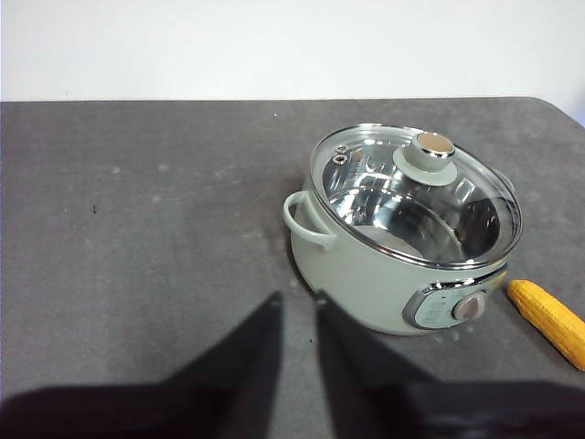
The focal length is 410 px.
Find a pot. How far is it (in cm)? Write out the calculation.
Position in the image: (356, 275)
Edges: (309, 171), (495, 288)
Size in pixels = sqrt((495 - 309)^2 + (288 - 171)^2) = 220 px
Real size: about 22.5 cm
Distance = focal length * real size / size in pixels = 410 * 22.5 / 220 = 41.9 cm
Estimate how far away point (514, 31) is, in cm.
90.8
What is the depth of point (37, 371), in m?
0.382
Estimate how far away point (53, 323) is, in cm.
41.8
